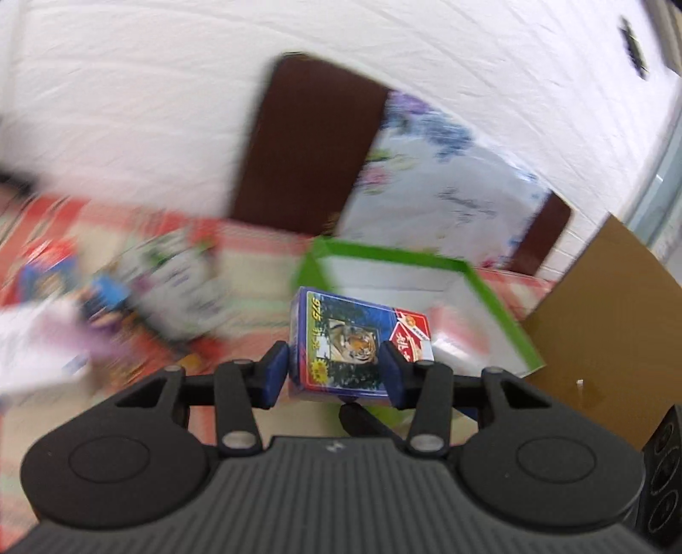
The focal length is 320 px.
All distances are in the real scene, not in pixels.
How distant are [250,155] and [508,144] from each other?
462mm

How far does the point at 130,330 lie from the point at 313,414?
0.572ft

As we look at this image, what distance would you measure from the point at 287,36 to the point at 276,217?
252 millimetres

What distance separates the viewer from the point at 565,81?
42.0 centimetres

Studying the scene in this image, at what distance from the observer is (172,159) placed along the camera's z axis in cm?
35.8

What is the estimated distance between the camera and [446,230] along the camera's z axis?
1.843ft

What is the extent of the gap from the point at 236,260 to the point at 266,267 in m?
0.038

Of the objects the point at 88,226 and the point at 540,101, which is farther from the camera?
the point at 540,101

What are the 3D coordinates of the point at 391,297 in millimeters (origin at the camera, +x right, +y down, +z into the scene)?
(81, 30, 427)

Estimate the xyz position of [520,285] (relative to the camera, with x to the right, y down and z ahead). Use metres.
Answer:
(0.459, 0.025, 0.679)

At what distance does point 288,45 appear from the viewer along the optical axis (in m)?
0.306

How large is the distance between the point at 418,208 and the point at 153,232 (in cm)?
40.1

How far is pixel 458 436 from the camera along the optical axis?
0.926 ft

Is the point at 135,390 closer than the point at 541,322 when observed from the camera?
Yes

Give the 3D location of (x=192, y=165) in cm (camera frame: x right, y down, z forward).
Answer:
(-18.4, -14.4, 37.4)

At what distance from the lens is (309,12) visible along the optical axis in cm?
28.3

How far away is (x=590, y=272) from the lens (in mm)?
316

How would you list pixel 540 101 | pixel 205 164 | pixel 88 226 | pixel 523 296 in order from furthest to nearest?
pixel 523 296
pixel 540 101
pixel 205 164
pixel 88 226

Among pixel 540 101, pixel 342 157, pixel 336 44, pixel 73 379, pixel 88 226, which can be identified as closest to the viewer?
pixel 73 379

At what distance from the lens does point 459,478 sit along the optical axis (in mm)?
50

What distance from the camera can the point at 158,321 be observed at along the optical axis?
0.764 ft

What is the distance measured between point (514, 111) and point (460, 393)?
0.569 m
